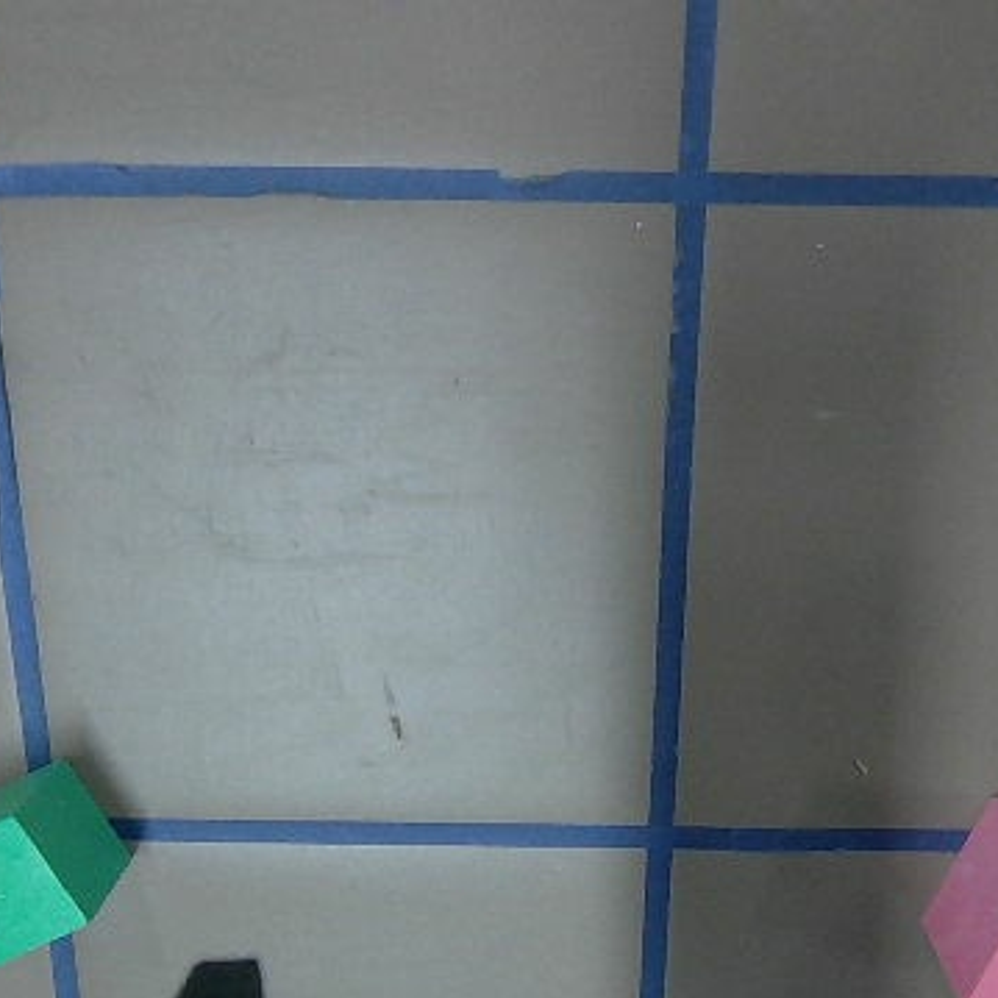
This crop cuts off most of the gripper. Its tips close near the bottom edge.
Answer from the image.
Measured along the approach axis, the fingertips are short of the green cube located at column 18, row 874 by 0.275 m.
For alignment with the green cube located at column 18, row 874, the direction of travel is left.
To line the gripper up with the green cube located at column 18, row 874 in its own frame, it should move 0.207 m left and 0.094 m down.
